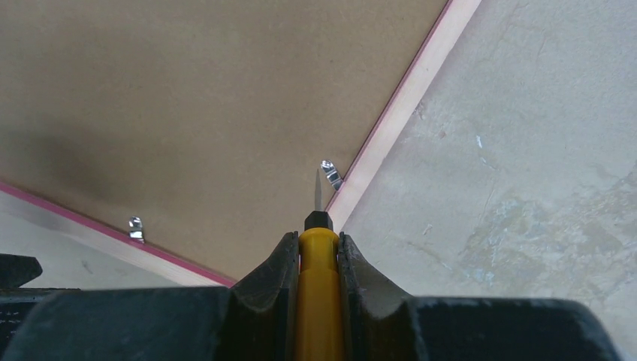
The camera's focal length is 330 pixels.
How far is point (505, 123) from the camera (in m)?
0.220
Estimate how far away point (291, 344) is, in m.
0.078
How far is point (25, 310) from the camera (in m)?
0.143
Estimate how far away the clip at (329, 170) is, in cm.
22.4
